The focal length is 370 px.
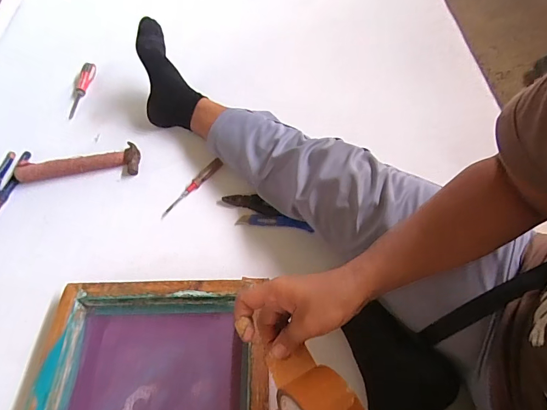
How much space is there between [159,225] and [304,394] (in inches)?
19.10

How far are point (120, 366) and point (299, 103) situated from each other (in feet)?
3.568

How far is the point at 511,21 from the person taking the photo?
39.42 inches

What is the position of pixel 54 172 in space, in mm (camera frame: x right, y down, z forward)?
(-474, -69, 813)

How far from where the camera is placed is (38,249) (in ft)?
2.377

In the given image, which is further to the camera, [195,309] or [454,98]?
[454,98]

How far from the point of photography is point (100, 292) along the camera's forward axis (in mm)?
639

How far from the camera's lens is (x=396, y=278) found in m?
0.388

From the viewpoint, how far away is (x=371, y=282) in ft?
1.242

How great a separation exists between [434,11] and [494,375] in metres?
0.952

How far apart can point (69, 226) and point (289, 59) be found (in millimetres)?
896

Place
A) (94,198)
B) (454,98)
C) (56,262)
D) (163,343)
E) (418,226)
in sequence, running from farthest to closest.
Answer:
(454,98) → (94,198) → (56,262) → (163,343) → (418,226)

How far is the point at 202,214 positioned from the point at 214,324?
22.1 cm

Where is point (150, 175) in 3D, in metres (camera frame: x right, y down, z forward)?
(-0.264, -0.063, 0.799)

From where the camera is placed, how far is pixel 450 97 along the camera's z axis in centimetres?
87.5

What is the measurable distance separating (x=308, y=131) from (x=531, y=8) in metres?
0.760

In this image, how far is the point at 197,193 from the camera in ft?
2.501

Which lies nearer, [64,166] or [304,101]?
[64,166]

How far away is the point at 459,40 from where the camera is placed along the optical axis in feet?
3.026

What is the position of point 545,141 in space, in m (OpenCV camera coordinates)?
(0.236, -0.055, 0.316)

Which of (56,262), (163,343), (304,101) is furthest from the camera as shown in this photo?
(304,101)

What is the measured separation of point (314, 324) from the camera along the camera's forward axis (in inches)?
14.52

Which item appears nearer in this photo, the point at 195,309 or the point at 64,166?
the point at 195,309
